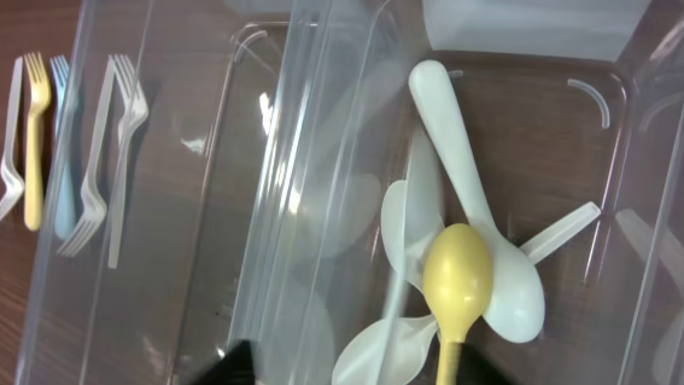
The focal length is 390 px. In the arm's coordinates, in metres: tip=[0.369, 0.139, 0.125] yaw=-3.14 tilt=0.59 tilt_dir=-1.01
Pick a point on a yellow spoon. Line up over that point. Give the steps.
Yellow spoon: pixel (459, 263)
Going straight down, the gripper lands at: (424, 300)
Offset right in the picture ≈ 0.017 m
Offset up in the picture ≈ 0.019 m
Picture right, in the arm's axes = (cos(yaw), sin(yaw)) = (cos(-3.14), sin(-3.14)) = (-1.000, -0.002)
Picture up, in the arm's axes = (-sin(yaw), cos(yaw)) = (0.002, -1.000)
Move = offset right × picture right + offset up × picture up = 0.017 × (-1.000, -0.002) + 0.019 × (0.002, -1.000) = (-0.017, -0.019) m
Target = tip + move = (0.369, 0.139) + (-0.017, -0.019) = (0.352, 0.120) m
Length of the move = √((-0.017)² + (-0.019)²) = 0.025 m
Lined up to begin with (within 0.02 m)? 0.025 ≥ 0.02, so no
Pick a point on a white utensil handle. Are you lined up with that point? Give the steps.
White utensil handle: pixel (432, 89)
Going straight down, the gripper lands at: (424, 300)
Offset right in the picture ≈ 0.001 m
Offset up in the picture ≈ 0.113 m
Picture right, in the arm's axes = (cos(yaw), sin(yaw)) = (cos(-3.14), sin(-3.14)) = (-1.000, -0.002)
Picture up, in the arm's axes = (-sin(yaw), cos(yaw)) = (0.002, -1.000)
Move = offset right × picture right + offset up × picture up = 0.001 × (-1.000, -0.002) + 0.113 × (0.002, -1.000) = (-0.001, -0.113) m
Target = tip + move = (0.369, 0.139) + (-0.001, -0.113) = (0.368, 0.026) m
Length of the move = √((-0.001)² + (-0.113)²) = 0.113 m
Lined up (within 0.02 m)? 0.113 ≥ 0.02, so no
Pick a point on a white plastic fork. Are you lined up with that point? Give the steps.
White plastic fork: pixel (13, 181)
Going straight down, the gripper lands at: (424, 300)
Offset right in the picture ≈ -0.387 m
Offset up in the picture ≈ 0.082 m
Picture right, in the arm's axes = (cos(yaw), sin(yaw)) = (cos(-3.14), sin(-3.14)) = (-1.000, -0.002)
Picture up, in the arm's axes = (-sin(yaw), cos(yaw)) = (0.002, -1.000)
Move = offset right × picture right + offset up × picture up = -0.387 × (-1.000, -0.002) + 0.082 × (0.002, -1.000) = (0.387, -0.081) m
Target = tip + move = (0.369, 0.139) + (0.387, -0.081) = (0.756, 0.058) m
Length of the move = √(0.387² + (-0.081)²) = 0.395 m
Lined up (within 0.02 m)? 0.395 ≥ 0.02, so no
